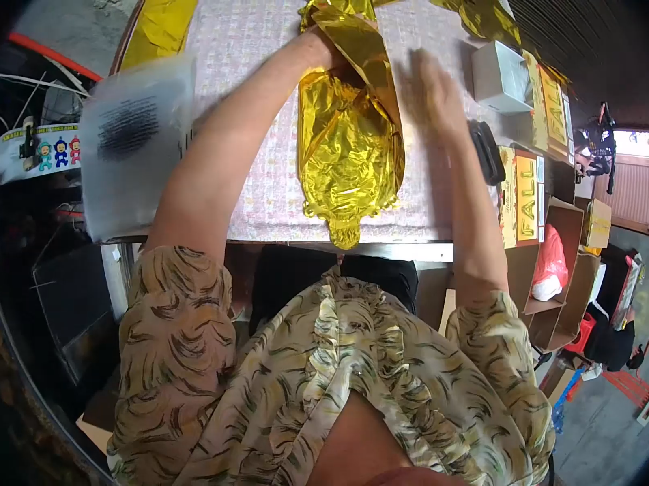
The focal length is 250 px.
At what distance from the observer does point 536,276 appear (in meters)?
0.77

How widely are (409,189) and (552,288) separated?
3.153 feet

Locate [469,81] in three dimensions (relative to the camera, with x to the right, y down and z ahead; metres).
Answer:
(0.266, -0.300, 0.332)

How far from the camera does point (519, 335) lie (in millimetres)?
218

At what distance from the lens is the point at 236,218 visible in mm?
314

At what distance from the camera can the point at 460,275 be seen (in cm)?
32.8

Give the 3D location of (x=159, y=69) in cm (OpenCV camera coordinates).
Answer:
(-26.1, -27.2, 25.5)

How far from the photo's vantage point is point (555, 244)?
710 millimetres

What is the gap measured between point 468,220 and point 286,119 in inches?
11.39

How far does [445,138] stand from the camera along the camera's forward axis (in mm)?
303

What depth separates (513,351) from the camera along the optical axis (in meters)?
0.20

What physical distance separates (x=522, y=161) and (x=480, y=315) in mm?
337

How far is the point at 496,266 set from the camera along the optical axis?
289 millimetres

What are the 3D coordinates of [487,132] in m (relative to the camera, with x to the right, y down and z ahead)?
(0.278, -0.190, 0.330)

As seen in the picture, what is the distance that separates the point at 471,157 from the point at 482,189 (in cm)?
4.7

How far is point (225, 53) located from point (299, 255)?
0.46m

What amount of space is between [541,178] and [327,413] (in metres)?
0.58

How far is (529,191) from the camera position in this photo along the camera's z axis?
37.6cm
